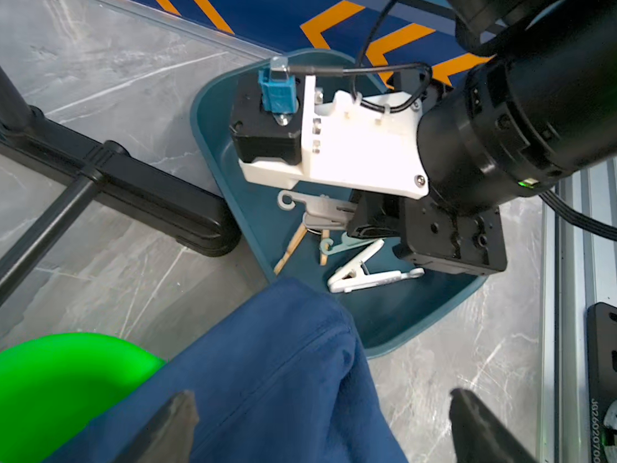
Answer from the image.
After going 100 mm forward, am I still short of the green basket at pixel <24, 401>? Yes or no? no
distance from camera to the white clothespin at pixel <349, 278> in mm? 301 mm
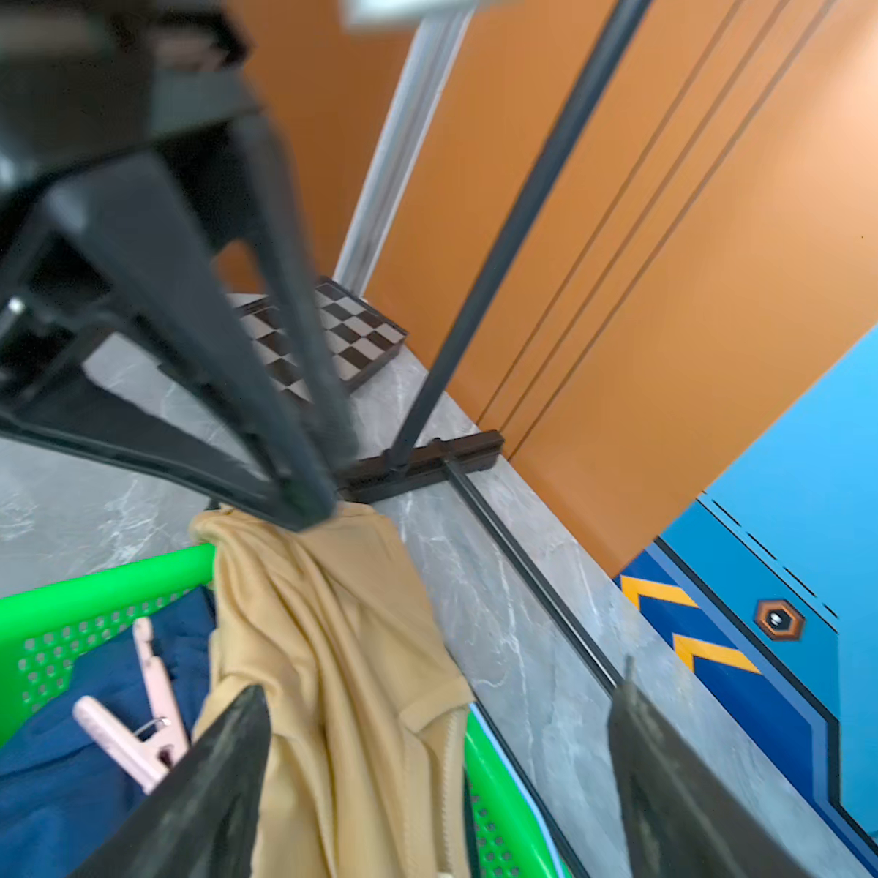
After going 100 mm forward, am I still short of the pink clothespin at pixel <145, 757>? Yes or no? no
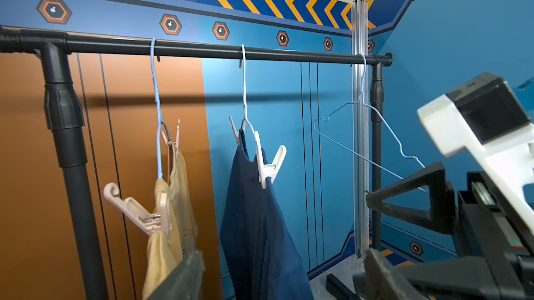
After going 70 mm forward, am I still short of the white clothespin at pixel <150, 223>? Yes or no? yes
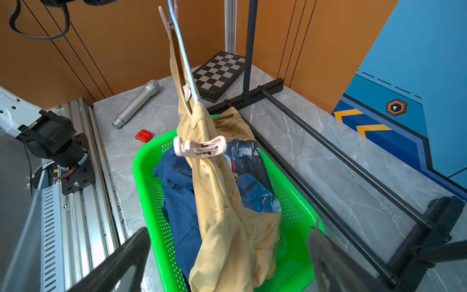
After going 90 mm forward, am I still short of the pink clothespin at pixel <211, 148>? Yes or no? no
